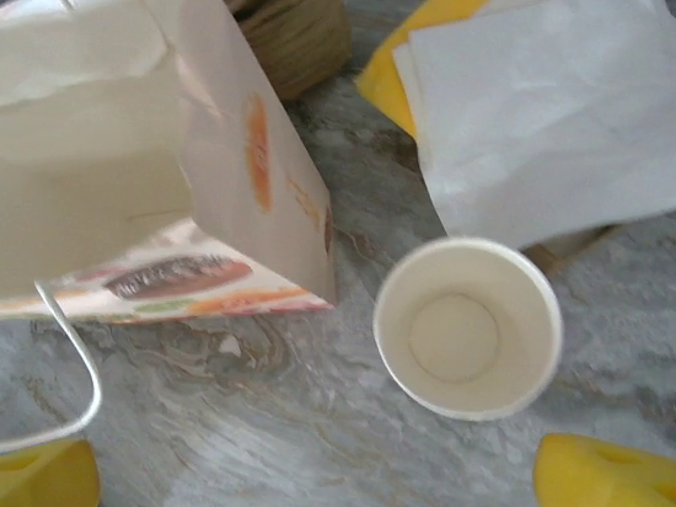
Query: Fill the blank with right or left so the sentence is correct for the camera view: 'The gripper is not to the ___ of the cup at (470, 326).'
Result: right
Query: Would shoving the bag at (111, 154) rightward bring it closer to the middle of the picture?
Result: yes
